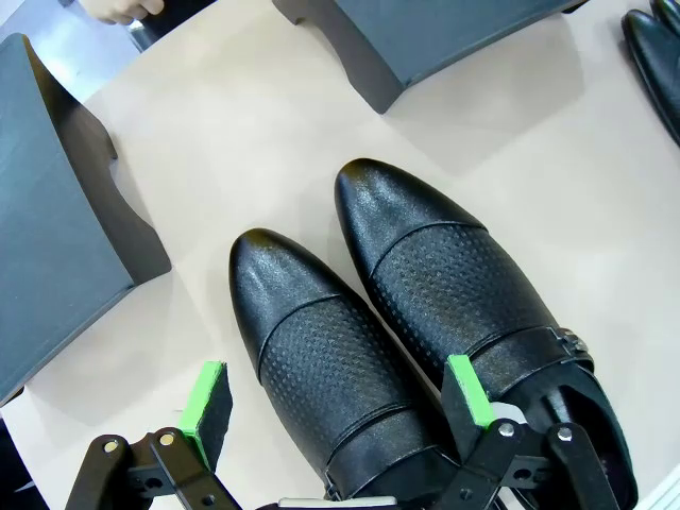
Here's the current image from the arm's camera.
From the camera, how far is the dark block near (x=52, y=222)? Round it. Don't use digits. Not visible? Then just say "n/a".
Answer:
Eight inches.
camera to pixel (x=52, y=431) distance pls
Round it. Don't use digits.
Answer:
Ten inches.
